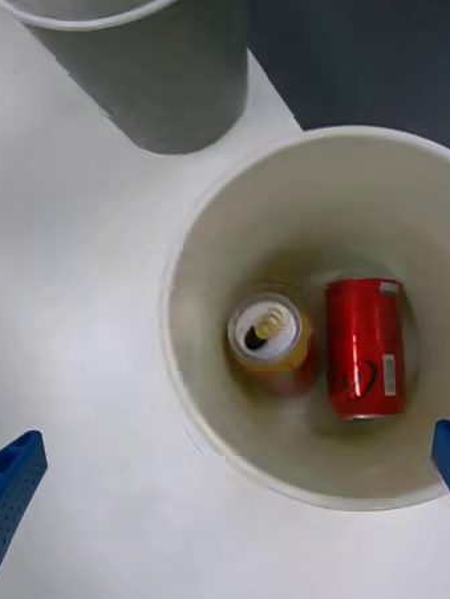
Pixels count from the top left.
measured depth of the red can at <365, 345>:
42.2 cm
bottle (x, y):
not in this picture
pixel <146, 583> depth (from camera):
47.8 cm
